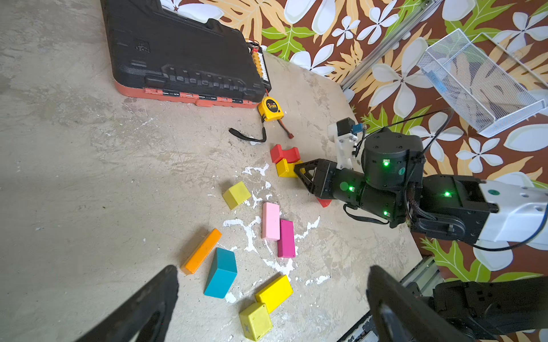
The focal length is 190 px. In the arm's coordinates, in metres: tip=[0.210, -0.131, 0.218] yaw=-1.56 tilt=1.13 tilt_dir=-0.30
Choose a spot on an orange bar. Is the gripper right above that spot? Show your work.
Orange bar: at (191, 266)
Where the gripper would land: (180, 294)
Offset right in the image ≈ 0.000 m
Offset up in the image ≈ 0.026 m
Image right, in the arm's axes = (cos(yaw), sin(yaw)) = (cos(-1.56), sin(-1.56)) = (0.011, -1.000)
Image up, in the arm's axes = (-sin(yaw), cos(yaw)) = (1.000, 0.011)
Move = offset right × image right + offset up × image up = 0.000 × (0.011, -1.000) + 0.026 × (1.000, 0.011) = (0.026, 0.000) m
Target = tip + move = (0.210, -0.131) + (0.026, 0.000) = (0.236, -0.131) m
Distance to move = √(0.026² + 0.000²) = 0.026 m
Lined up (within 0.02 m)? 0.026 ≥ 0.02, so no
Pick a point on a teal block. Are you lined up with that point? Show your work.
Teal block: at (223, 272)
Where the gripper would land: (180, 294)
Offset right in the image ≈ 0.044 m
Offset up in the image ≈ 0.023 m
Image right, in the arm's axes = (cos(yaw), sin(yaw)) = (cos(-1.56), sin(-1.56)) = (0.011, -1.000)
Image up, in the arm's axes = (-sin(yaw), cos(yaw)) = (1.000, 0.011)
Move = offset right × image right + offset up × image up = 0.044 × (0.011, -1.000) + 0.023 × (1.000, 0.011) = (0.023, -0.044) m
Target = tip + move = (0.210, -0.131) + (0.023, -0.044) = (0.233, -0.175) m
Distance to move = √(0.023² + (-0.044)²) = 0.050 m
Lined up (within 0.02 m)? 0.050 ≥ 0.02, so no
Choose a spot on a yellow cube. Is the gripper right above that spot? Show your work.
Yellow cube: at (276, 292)
Where the gripper would land: (180, 294)
Offset right in the image ≈ 0.137 m
Offset up in the image ≈ 0.002 m
Image right, in the arm's axes = (cos(yaw), sin(yaw)) = (cos(-1.56), sin(-1.56)) = (0.011, -1.000)
Image up, in the arm's axes = (-sin(yaw), cos(yaw)) = (1.000, 0.011)
Move = offset right × image right + offset up × image up = 0.137 × (0.011, -1.000) + 0.002 × (1.000, 0.011) = (0.004, -0.137) m
Target = tip + move = (0.210, -0.131) + (0.004, -0.137) = (0.214, -0.268) m
Distance to move = √(0.004² + (-0.137)²) = 0.137 m
Lined up (within 0.02 m)? 0.137 ≥ 0.02, so no
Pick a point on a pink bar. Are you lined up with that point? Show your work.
Pink bar: at (286, 242)
Where the gripper would land: (180, 294)
Offset right in the image ≈ 0.159 m
Offset up in the image ≈ 0.073 m
Image right, in the arm's axes = (cos(yaw), sin(yaw)) = (cos(-1.56), sin(-1.56)) = (0.011, -1.000)
Image up, in the arm's axes = (-sin(yaw), cos(yaw)) = (1.000, 0.011)
Move = offset right × image right + offset up × image up = 0.159 × (0.011, -1.000) + 0.073 × (1.000, 0.011) = (0.075, -0.158) m
Target = tip + move = (0.210, -0.131) + (0.075, -0.158) = (0.285, -0.289) m
Distance to move = √(0.075² + (-0.158)²) = 0.175 m
Lined up (within 0.02 m)? 0.175 ≥ 0.02, so no
